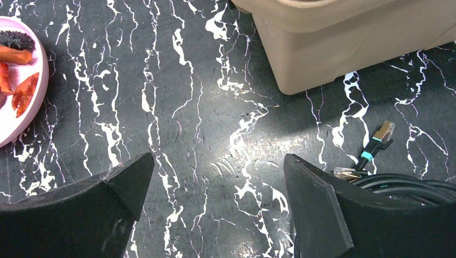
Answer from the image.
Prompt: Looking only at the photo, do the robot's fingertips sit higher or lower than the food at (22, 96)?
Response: Lower.

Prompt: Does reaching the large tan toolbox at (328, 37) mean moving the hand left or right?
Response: Right.

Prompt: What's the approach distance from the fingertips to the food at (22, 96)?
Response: 15 centimeters.

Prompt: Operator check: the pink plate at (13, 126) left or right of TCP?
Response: Left.

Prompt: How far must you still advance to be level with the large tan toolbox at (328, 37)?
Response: 6 centimeters.

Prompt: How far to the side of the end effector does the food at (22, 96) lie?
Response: Left 26 centimeters.

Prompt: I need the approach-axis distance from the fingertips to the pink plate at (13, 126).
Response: 12 centimeters.

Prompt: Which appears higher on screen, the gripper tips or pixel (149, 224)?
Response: The gripper tips.

